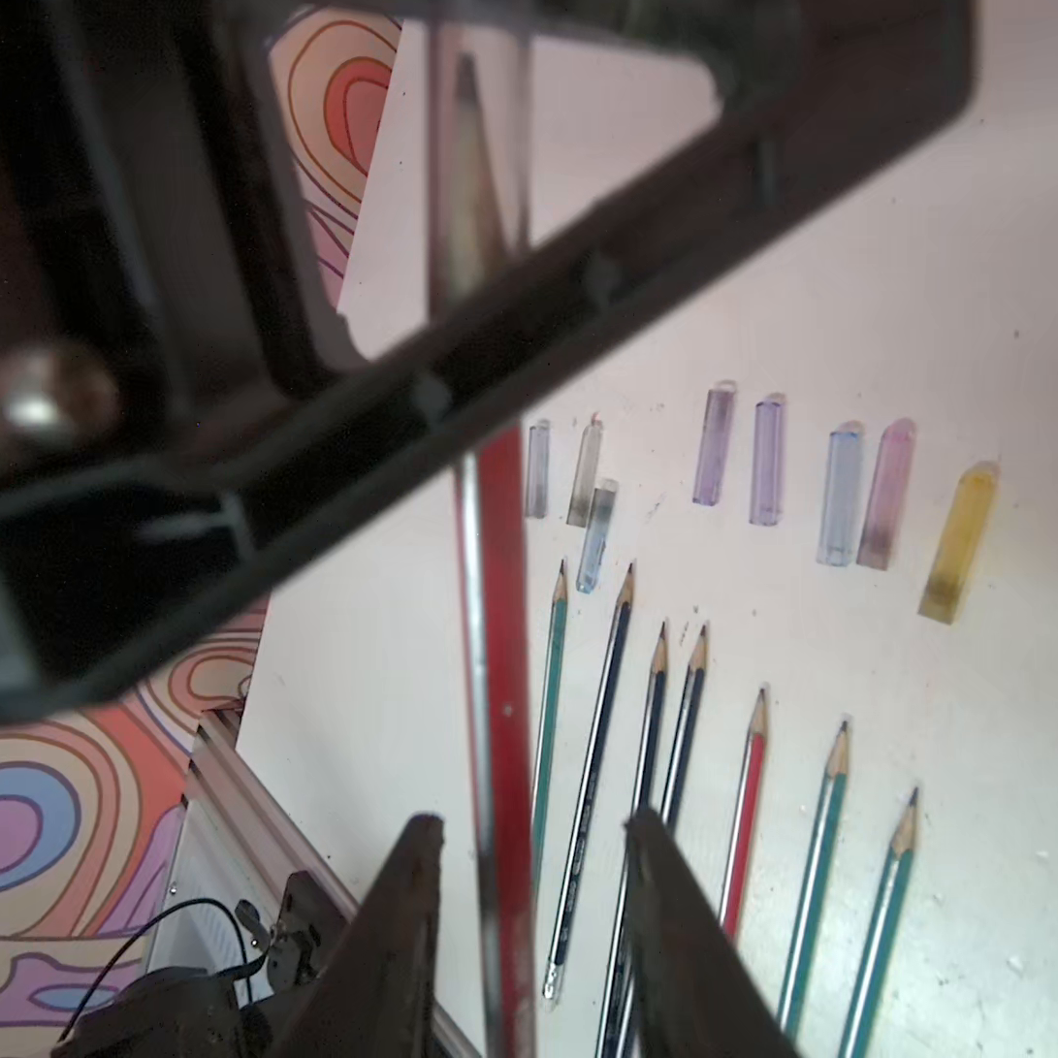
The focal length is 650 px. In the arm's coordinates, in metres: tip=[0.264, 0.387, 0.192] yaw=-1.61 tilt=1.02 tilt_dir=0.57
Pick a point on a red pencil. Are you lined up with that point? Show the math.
Red pencil: at (758, 721)
Where the gripper would land, going straight down: (542, 846)
Error right in the picture: about -0.050 m, after correcting for the viewing angle (in raw pixels, the point is right of the landing spot)
Error up in the picture: about 0.013 m
Picture right, in the arm's axes = (cos(yaw), sin(yaw)) = (cos(-1.61), sin(-1.61)) = (-0.039, -0.999)
Picture up, in the arm's axes = (-sin(yaw), cos(yaw)) = (0.999, -0.039)
Move = error right * picture right + error up * picture up = -0.050 * (-0.039, -0.999) + 0.013 * (0.999, -0.039) = (0.015, 0.049) m
Goal = tip + move = (0.264, 0.387) + (0.015, 0.049) = (0.279, 0.436) m
Distance to move = sqrt(0.015^2 + 0.049^2) = 0.051 m
Lined up (within 0.02 m)? 0.051 >= 0.02, so no
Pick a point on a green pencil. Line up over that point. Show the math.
Green pencil: at (894, 878)
Where the gripper would land, going straight down: (542, 846)
Error right in the picture: about -0.008 m, after correcting for the viewing angle (in raw pixels, the point is right of the landing spot)
Error up in the picture: about -0.031 m
Picture right, in the arm's axes = (cos(yaw), sin(yaw)) = (cos(-1.61), sin(-1.61)) = (-0.039, -0.999)
Picture up, in the arm's axes = (-sin(yaw), cos(yaw)) = (0.999, -0.039)
Move = error right * picture right + error up * picture up = -0.008 * (-0.039, -0.999) + (-0.031) * (0.999, -0.039) = (-0.031, 0.009) m
Goal = tip + move = (0.264, 0.387) + (-0.031, 0.009) = (0.233, 0.396) m
Distance to move = sqrt((-0.031)^2 + 0.009^2) = 0.032 m
Lined up before moving (within 0.02 m)? 0.032 >= 0.02, so no
